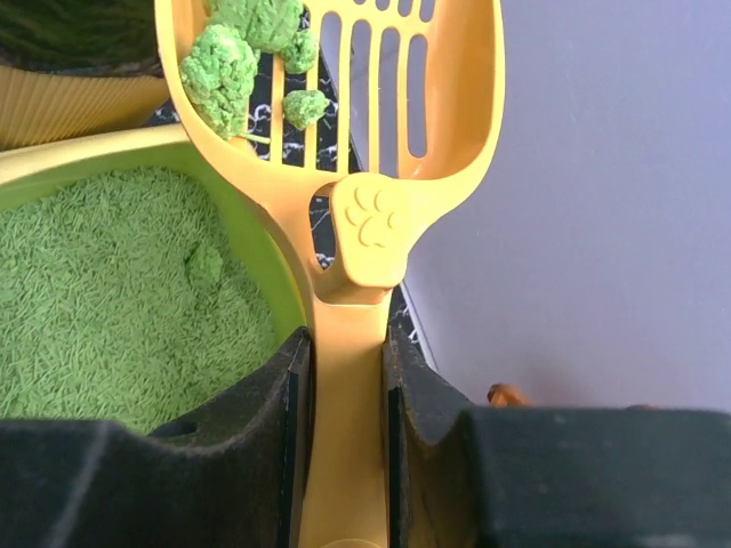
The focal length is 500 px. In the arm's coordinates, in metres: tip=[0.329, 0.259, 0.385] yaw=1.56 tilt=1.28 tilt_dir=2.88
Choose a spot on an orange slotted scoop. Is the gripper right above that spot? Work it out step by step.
Orange slotted scoop: pixel (385, 208)
Where the gripper would land: (85, 404)
Gap right in the picture ≈ -0.020 m, ignoring height (the point only appears right of the landing spot because of the viewpoint)
Gap up in the picture ≈ 0.021 m
Picture right, in the arm's axes = (cos(yaw), sin(yaw)) = (cos(1.56), sin(1.56)) = (0.011, 1.000)
Picture up, in the arm's axes = (-sin(yaw), cos(yaw)) = (-1.000, 0.011)
Move = gap right * picture right + gap up * picture up = -0.020 * (0.011, 1.000) + 0.021 * (-1.000, 0.011) = (-0.021, -0.020) m
New position = tip + move = (0.329, 0.259) + (-0.021, -0.020) = (0.308, 0.239) m
Distance to move = sqrt((-0.021)^2 + (-0.020)^2) = 0.029 m
Lined up (within 0.02 m)? 0.029 >= 0.02, so no
